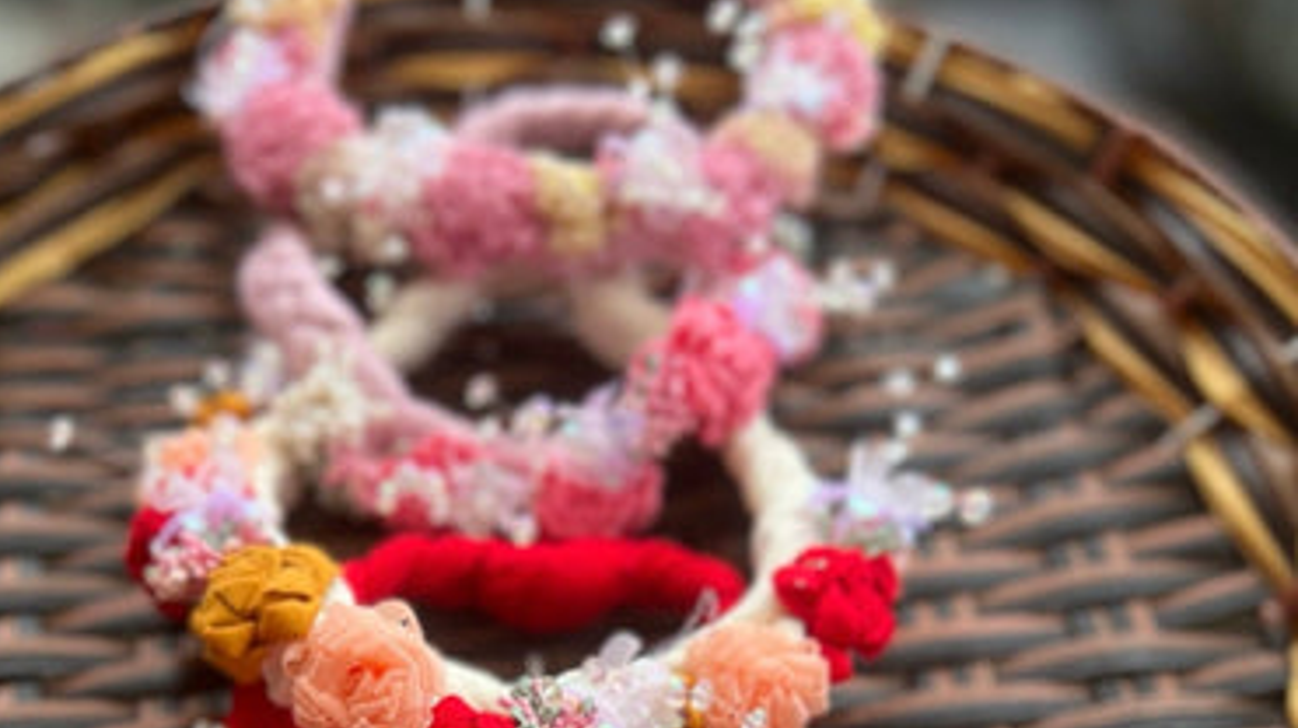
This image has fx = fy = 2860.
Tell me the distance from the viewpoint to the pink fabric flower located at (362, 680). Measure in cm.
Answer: 51.6 cm.
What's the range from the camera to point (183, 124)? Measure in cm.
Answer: 65.1 cm.
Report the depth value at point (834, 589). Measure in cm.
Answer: 54.0 cm.
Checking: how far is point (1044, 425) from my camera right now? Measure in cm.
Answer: 62.6 cm.
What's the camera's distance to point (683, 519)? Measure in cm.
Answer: 60.9 cm.
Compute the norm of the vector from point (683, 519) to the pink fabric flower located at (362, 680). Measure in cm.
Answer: 11.7 cm.
